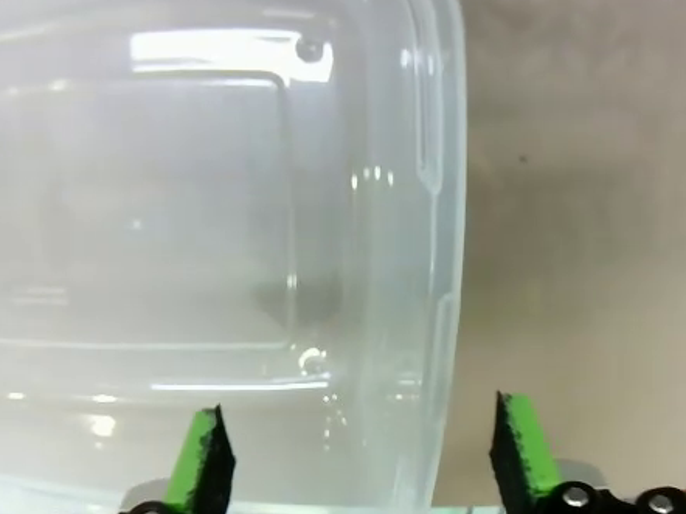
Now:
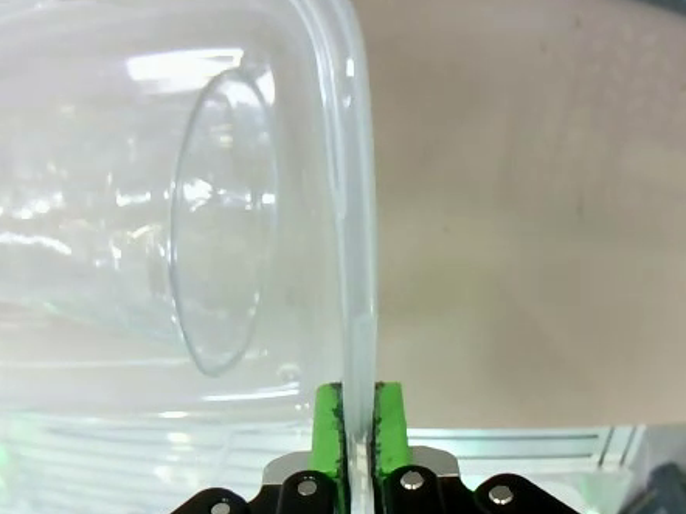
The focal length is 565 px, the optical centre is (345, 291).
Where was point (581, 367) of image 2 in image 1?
[313, 421]
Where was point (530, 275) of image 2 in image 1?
[187, 273]
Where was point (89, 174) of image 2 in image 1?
out of view
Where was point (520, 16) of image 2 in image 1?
out of view
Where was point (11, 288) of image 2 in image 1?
out of view
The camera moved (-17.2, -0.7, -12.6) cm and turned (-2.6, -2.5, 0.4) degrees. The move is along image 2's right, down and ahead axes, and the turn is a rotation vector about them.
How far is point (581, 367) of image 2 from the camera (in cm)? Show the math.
Same point in image 1: (313, 421)
Lens distortion: too large to triangulate
Depth ≈ 37.9 cm
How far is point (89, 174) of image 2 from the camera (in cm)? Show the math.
Same point in image 1: out of view, so can't triangulate
Depth ≈ 30.4 cm
